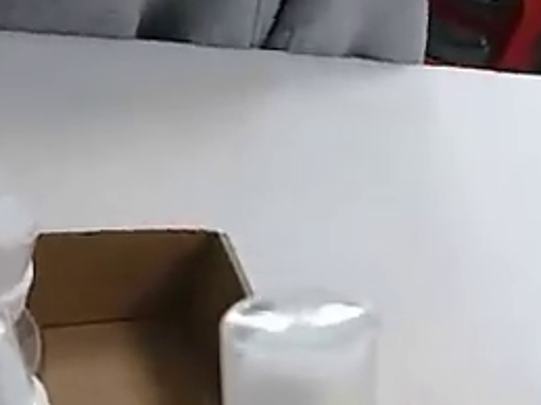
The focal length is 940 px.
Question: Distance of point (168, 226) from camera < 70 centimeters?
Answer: Yes.

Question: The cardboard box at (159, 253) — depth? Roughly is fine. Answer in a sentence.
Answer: The distance between the lens and the cardboard box at (159, 253) is 39 centimeters.

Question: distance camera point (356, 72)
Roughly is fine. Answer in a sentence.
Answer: From the viewpoint of this photo, point (356, 72) is 58 centimeters away.

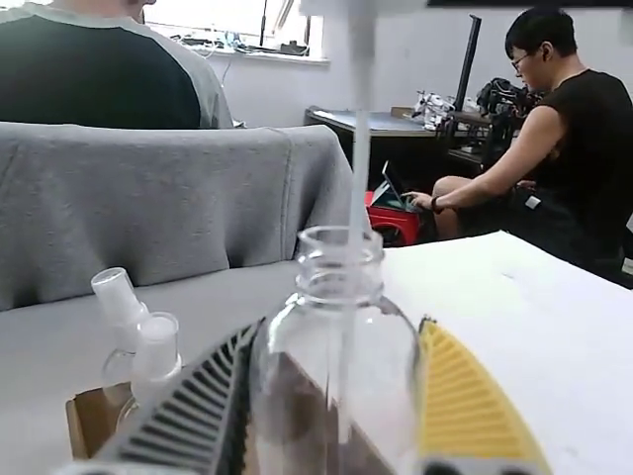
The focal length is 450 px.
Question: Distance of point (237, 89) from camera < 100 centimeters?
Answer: No.

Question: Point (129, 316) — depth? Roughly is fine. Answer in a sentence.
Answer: The distance between the lens and point (129, 316) is 25 centimeters.

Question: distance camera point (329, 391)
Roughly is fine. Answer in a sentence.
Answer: From the viewpoint of this photo, point (329, 391) is 10 centimeters away.

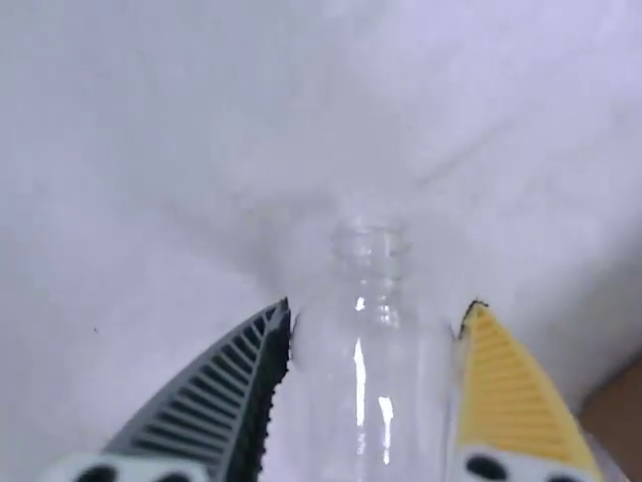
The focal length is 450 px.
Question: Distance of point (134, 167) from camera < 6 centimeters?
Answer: No.

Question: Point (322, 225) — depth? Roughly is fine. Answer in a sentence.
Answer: The distance between the lens and point (322, 225) is 13 centimeters.

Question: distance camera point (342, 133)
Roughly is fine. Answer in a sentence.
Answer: From the viewpoint of this photo, point (342, 133) is 13 centimeters away.

